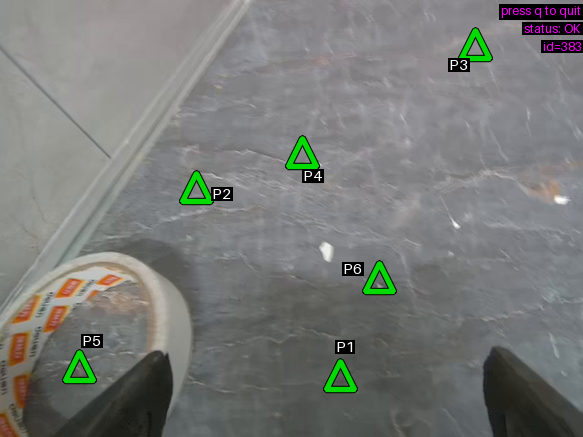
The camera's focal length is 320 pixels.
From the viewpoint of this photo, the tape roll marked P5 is 175 millimeters away.
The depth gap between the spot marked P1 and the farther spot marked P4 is 64 millimeters.
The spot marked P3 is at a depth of 223 millimeters.
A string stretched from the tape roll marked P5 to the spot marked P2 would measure 104 millimeters.
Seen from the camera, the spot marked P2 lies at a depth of 216 millimeters.
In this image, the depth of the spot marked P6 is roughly 161 millimeters.
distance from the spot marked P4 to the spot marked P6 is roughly 93 millimeters
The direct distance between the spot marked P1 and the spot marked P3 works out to 239 millimeters.
